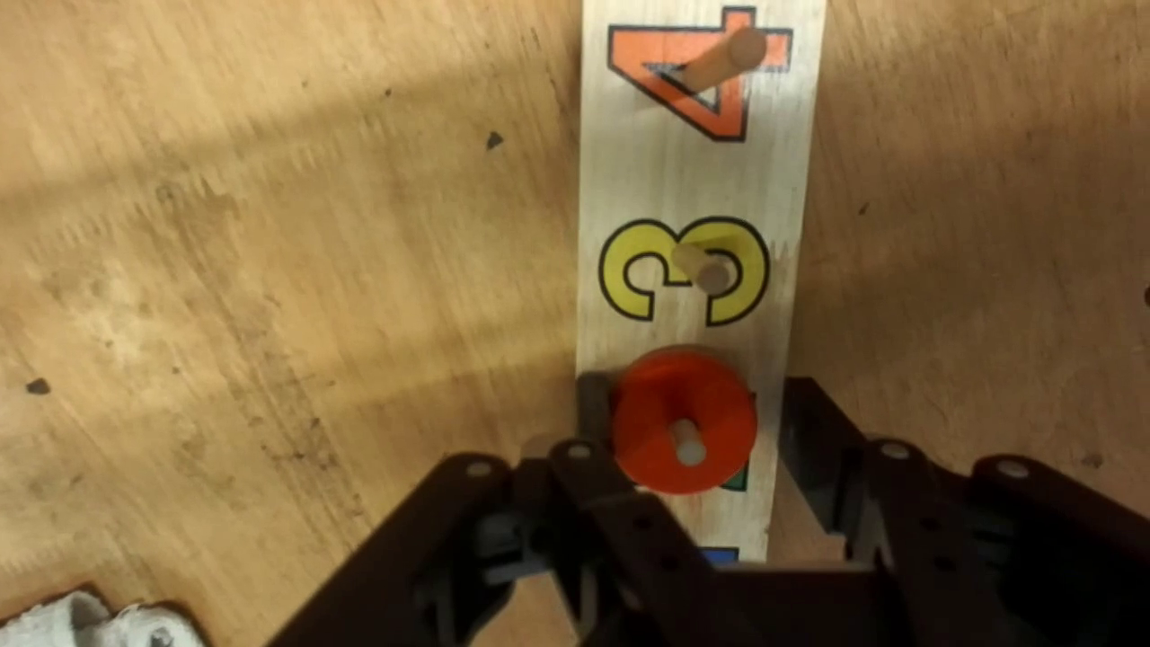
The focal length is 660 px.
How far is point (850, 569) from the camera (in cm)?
9.7
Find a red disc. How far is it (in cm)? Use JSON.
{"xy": [680, 385], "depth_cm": 16.0}
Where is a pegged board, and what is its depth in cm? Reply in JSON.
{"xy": [693, 163], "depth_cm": 16.1}
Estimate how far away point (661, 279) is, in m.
0.168
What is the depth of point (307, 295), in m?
0.174
